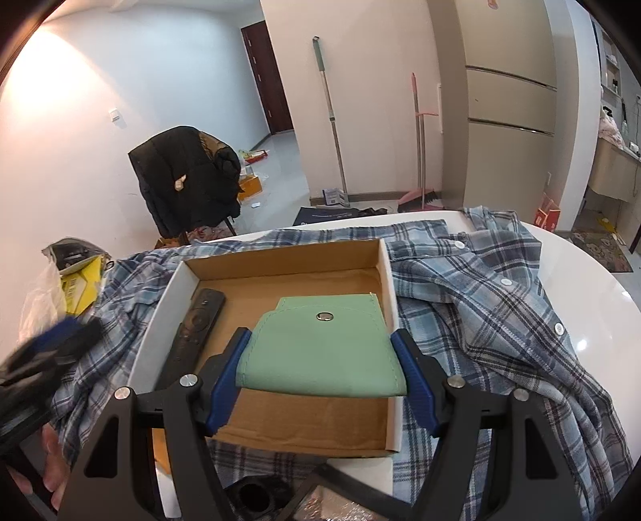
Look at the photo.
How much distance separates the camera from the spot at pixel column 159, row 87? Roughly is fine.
5 feet
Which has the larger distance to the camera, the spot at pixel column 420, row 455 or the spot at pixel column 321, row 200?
the spot at pixel column 321, row 200
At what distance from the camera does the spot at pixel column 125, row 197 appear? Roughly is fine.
5 feet
